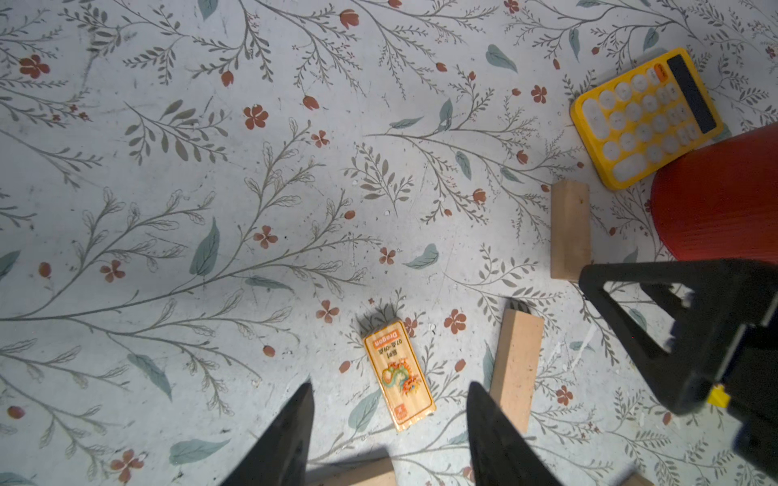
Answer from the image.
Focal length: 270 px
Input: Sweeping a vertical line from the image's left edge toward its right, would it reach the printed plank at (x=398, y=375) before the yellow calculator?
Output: yes
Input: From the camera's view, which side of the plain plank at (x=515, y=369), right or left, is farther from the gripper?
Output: right
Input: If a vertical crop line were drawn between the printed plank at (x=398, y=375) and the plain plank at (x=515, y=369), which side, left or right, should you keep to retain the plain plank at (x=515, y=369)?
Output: right
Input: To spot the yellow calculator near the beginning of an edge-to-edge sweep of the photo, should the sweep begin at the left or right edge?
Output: right
